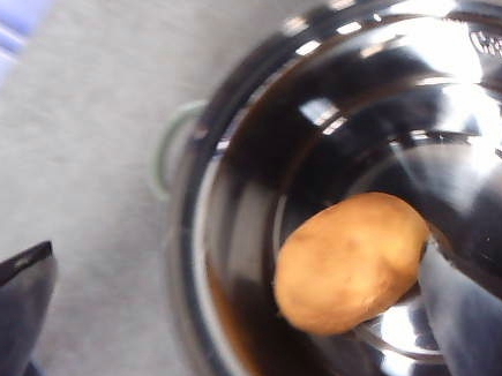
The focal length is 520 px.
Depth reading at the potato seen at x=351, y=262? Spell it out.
twenty-six centimetres

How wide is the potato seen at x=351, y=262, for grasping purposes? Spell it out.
six centimetres

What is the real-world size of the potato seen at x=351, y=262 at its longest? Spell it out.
nine centimetres

